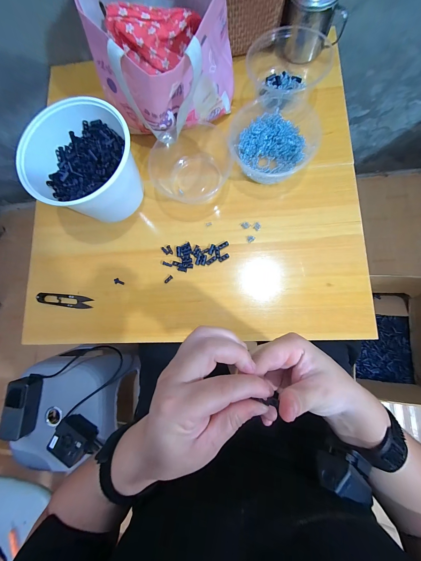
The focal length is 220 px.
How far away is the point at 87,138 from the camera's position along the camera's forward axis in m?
0.373

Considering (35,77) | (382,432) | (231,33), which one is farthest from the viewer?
(35,77)

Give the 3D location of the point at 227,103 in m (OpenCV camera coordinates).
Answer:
(0.031, -0.318, 0.404)

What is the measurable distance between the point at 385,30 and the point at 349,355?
63.5 cm

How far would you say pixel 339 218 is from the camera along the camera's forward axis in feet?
1.211

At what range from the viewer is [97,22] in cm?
34.8

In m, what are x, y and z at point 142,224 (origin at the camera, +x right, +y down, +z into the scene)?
(-0.126, -0.103, 0.415)

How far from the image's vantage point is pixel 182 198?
415 mm

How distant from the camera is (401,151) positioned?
2.462ft

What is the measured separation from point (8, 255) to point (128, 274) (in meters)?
1.038

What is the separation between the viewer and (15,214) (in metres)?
1.047

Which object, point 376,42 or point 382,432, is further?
point 376,42

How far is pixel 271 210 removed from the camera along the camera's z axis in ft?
1.282

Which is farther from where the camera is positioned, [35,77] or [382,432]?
[35,77]

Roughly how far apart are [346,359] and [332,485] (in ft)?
0.857

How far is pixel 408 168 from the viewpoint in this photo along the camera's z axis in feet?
2.672

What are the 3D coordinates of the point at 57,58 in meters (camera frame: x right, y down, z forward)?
(-0.338, -0.492, 0.498)

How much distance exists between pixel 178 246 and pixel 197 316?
0.415ft

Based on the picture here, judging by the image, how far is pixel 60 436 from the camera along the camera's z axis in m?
0.515

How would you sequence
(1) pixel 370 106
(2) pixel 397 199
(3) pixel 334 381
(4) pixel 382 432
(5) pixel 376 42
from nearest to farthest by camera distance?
(3) pixel 334 381, (4) pixel 382 432, (5) pixel 376 42, (1) pixel 370 106, (2) pixel 397 199

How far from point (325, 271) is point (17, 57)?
768mm

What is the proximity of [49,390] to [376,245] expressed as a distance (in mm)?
1177

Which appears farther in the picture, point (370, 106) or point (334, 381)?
point (370, 106)
